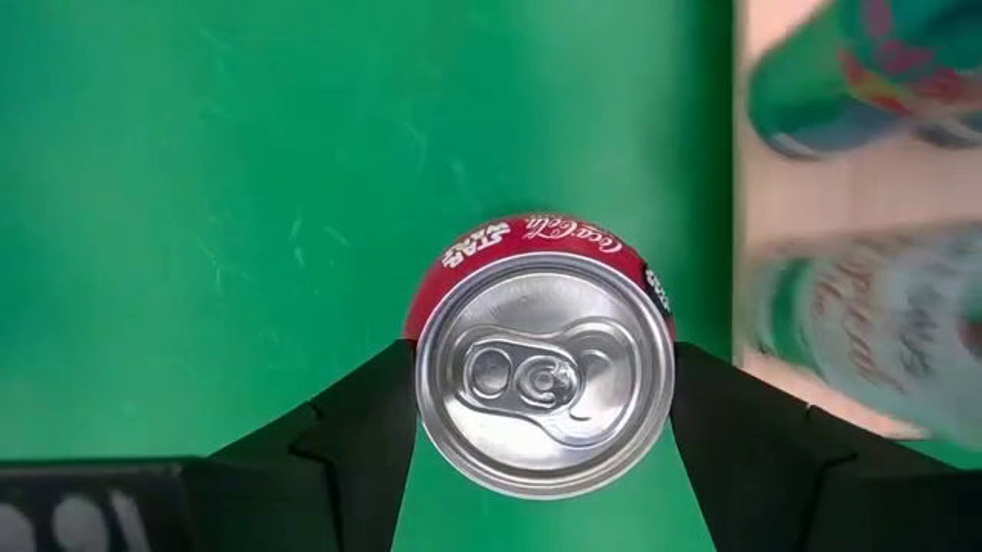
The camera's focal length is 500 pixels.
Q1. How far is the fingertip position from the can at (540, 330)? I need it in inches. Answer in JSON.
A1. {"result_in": 0.4}

